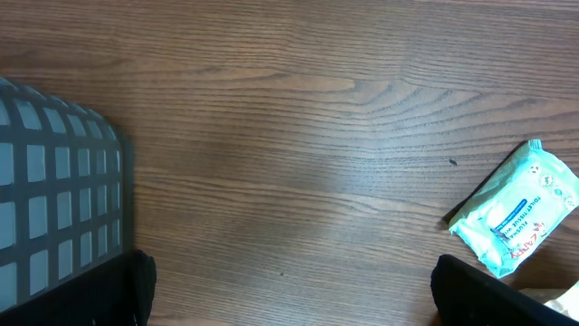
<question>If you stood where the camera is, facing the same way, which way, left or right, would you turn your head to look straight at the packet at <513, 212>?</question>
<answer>Right</answer>
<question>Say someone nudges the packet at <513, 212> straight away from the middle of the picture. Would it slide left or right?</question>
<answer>Right</answer>
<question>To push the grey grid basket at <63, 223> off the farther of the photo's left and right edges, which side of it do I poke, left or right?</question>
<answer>Left</answer>
